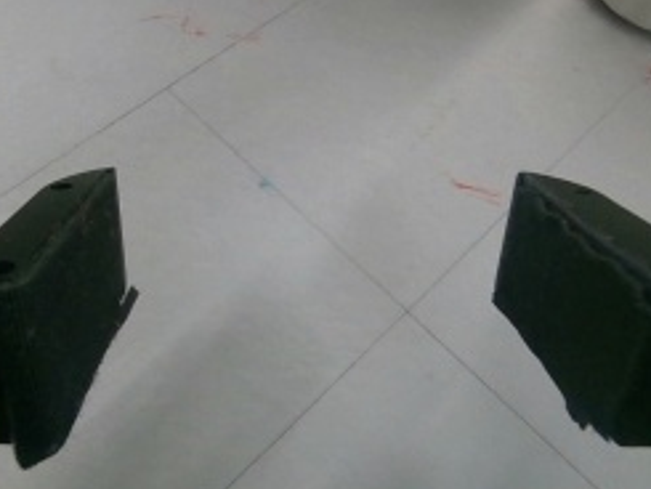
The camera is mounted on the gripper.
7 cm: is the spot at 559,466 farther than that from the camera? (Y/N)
Y.

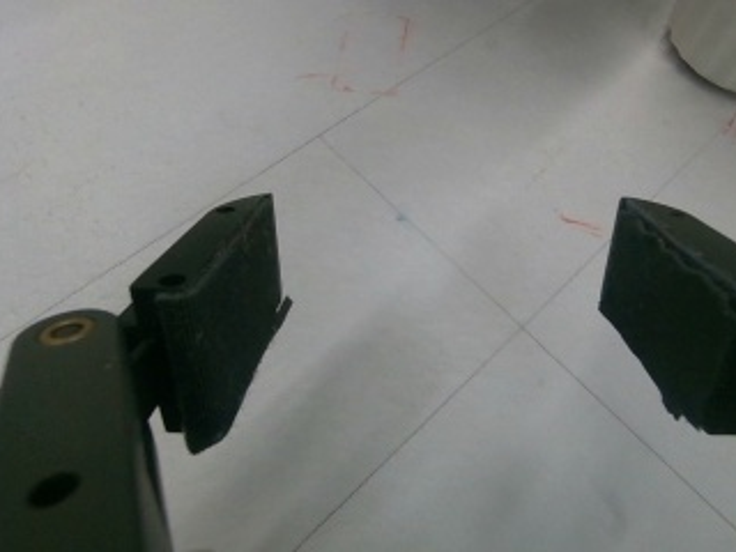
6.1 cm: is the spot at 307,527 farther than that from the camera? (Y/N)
Y.

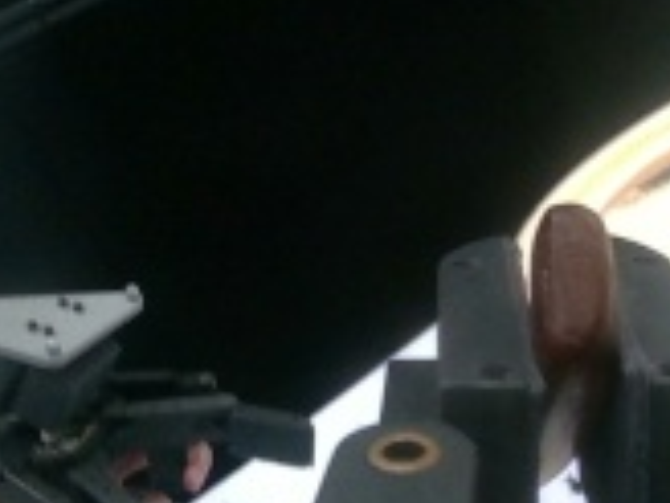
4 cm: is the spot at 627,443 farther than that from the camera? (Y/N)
Y.

